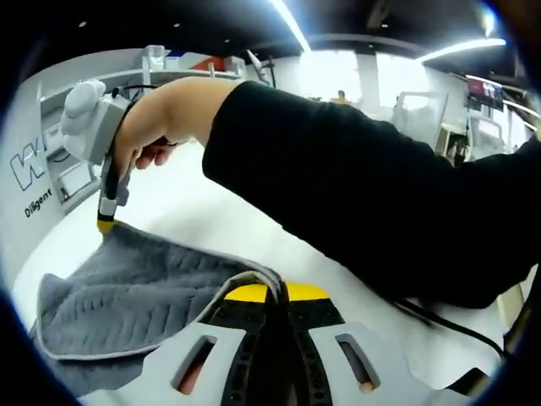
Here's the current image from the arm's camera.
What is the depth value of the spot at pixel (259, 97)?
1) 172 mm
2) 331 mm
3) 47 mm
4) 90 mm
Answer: 4
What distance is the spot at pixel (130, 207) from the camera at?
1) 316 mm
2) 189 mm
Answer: 1
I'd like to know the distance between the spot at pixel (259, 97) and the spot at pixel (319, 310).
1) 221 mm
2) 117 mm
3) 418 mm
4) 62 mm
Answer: 2
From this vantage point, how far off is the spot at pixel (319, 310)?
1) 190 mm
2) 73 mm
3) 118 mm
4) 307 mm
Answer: 2
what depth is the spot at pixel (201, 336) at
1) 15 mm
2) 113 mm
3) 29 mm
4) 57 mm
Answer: 4
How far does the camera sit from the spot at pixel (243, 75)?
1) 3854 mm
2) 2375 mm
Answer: 1
